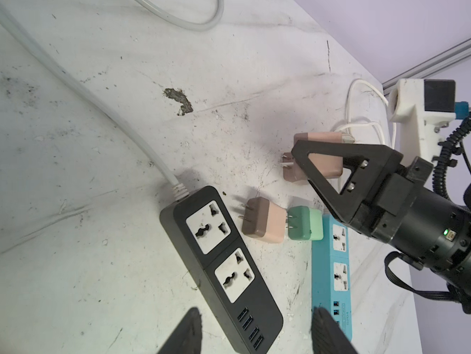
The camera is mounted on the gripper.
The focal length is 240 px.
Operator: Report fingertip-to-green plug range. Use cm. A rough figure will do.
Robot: I estimate 23 centimeters.
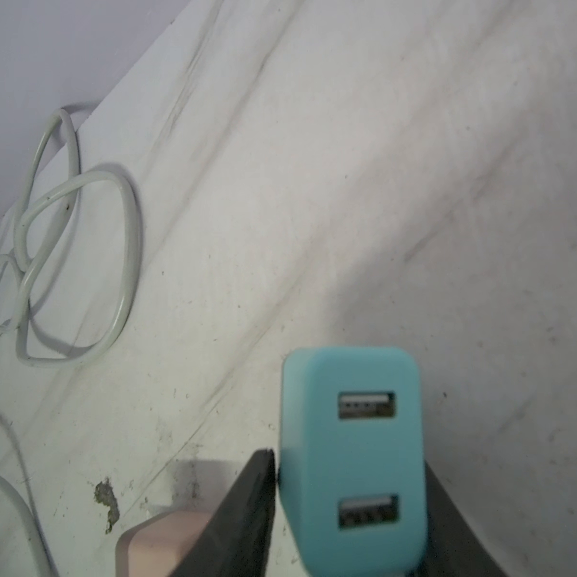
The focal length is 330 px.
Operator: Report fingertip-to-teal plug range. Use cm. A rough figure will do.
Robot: I estimate 3 centimeters.
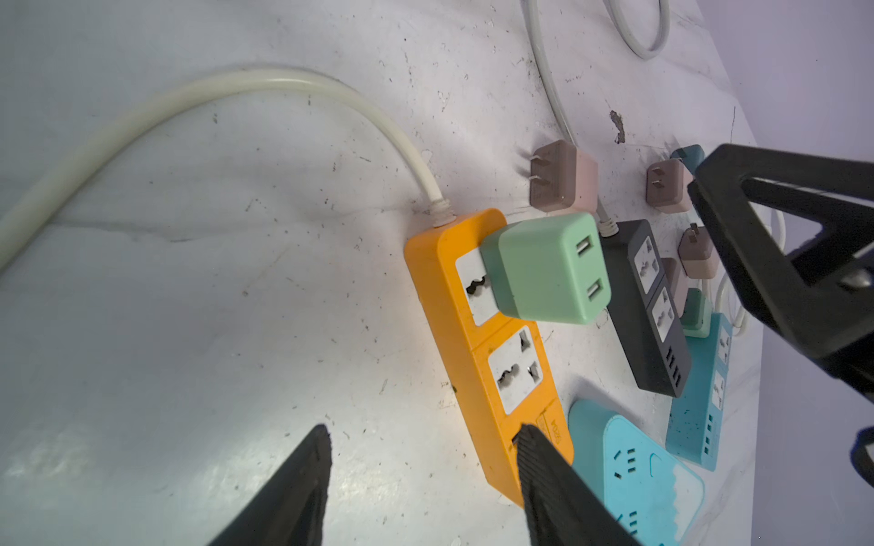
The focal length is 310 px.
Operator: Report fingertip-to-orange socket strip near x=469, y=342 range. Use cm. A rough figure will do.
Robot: I estimate 6 centimeters.
